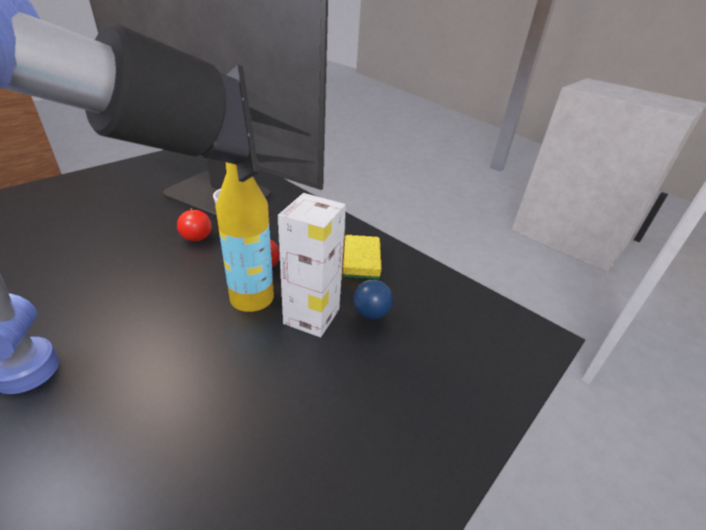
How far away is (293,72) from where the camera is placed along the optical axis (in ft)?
2.429

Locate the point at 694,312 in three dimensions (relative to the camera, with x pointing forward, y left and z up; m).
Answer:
(2.082, -1.739, -0.241)

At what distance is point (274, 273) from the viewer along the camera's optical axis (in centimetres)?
78.5

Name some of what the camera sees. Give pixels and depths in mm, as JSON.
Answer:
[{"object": "ball", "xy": [372, 299], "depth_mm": 661}, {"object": "bottle", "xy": [245, 242], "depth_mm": 614}, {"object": "box", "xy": [311, 261], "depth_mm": 579}, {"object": "sponge", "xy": [362, 257], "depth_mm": 801}]

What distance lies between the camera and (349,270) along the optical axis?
0.781 meters

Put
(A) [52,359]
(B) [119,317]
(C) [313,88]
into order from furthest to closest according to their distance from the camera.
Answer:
(C) [313,88]
(B) [119,317]
(A) [52,359]

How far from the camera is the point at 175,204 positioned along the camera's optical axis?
3.169 ft

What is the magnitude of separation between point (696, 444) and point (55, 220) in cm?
211.9

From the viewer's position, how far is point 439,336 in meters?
0.681

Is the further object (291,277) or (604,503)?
(604,503)

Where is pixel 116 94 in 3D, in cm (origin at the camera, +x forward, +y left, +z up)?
(26.3, 15.3, 11.0)

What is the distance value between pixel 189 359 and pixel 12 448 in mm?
217

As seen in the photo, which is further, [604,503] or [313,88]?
[604,503]

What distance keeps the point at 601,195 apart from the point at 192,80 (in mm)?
2372

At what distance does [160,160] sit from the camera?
1.154 metres

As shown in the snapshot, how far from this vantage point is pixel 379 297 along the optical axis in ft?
2.175

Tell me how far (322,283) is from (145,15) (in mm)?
703

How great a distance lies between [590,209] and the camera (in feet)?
7.318
